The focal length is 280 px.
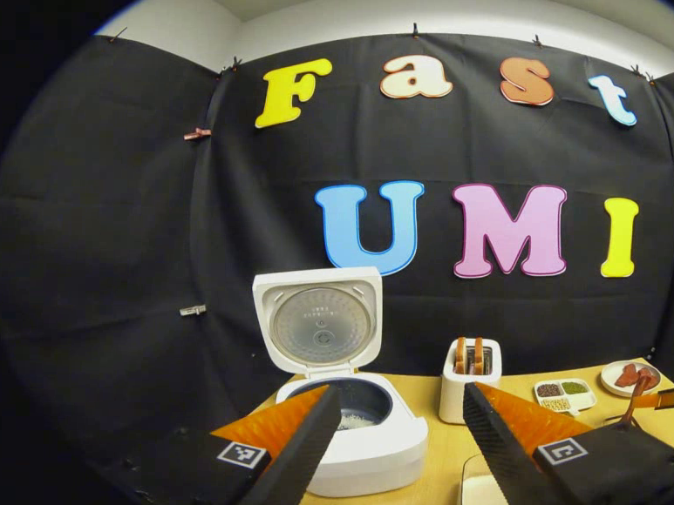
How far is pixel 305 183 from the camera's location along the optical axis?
2.786ft

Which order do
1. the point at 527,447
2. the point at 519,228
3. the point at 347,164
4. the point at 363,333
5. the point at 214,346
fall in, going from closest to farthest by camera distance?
the point at 527,447 < the point at 363,333 < the point at 519,228 < the point at 347,164 < the point at 214,346

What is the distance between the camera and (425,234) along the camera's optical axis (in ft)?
2.48

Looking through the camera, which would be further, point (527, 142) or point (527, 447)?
point (527, 142)

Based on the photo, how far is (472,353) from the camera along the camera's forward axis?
1.799 feet

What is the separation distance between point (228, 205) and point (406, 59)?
2.731 feet

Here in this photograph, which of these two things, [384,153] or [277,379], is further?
[277,379]

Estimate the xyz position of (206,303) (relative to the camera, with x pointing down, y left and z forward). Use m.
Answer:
(0.210, 0.510, 0.976)

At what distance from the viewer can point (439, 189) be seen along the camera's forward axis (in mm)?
729

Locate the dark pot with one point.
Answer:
(356, 418)

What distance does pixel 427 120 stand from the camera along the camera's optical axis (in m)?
0.71

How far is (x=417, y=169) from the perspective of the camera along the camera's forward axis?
743 mm

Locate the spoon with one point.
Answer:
(630, 408)

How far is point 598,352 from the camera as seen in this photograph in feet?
1.93

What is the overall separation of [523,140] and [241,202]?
0.93 m

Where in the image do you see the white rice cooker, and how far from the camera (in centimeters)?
[366, 456], 26.5 centimeters

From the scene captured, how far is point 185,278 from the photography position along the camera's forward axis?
930mm

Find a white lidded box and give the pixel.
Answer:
(484, 499)

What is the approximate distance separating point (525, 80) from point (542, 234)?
0.59m

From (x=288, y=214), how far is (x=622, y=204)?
110.7 centimetres

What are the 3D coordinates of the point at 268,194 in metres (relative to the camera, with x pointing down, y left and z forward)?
(-0.216, 0.234, 0.894)
